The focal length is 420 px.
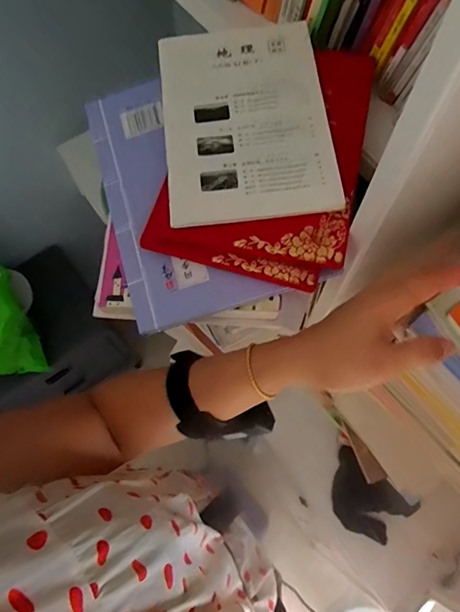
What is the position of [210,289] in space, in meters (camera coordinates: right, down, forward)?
(-0.017, -0.015, 0.373)

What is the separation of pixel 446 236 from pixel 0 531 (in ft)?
1.806

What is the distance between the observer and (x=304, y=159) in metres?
0.363

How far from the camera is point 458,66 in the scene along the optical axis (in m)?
0.203

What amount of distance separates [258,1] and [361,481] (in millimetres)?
730

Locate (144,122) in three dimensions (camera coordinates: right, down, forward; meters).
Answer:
(-0.089, -0.192, 0.438)

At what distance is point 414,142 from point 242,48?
241mm

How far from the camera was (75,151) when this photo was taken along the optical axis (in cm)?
118.0

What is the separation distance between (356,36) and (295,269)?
0.823 feet

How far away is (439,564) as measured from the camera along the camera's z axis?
26.49 inches

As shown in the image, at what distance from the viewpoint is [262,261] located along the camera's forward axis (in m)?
0.359

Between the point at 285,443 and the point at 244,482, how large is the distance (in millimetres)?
181

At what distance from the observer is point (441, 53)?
204 mm

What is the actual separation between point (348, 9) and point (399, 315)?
30.9 cm

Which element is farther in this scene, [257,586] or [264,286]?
[257,586]

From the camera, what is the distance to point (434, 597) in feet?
2.042

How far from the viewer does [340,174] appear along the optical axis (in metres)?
0.355

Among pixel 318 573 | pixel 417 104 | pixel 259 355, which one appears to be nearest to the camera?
pixel 417 104

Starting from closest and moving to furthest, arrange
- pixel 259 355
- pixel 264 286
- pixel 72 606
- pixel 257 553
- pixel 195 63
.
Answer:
pixel 72 606, pixel 259 355, pixel 264 286, pixel 195 63, pixel 257 553

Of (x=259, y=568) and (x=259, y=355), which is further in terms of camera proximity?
(x=259, y=568)

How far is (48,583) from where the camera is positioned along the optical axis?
203 mm

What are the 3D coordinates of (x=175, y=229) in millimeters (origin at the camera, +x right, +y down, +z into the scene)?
(-46, -65, 353)

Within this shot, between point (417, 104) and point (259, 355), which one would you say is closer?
point (417, 104)
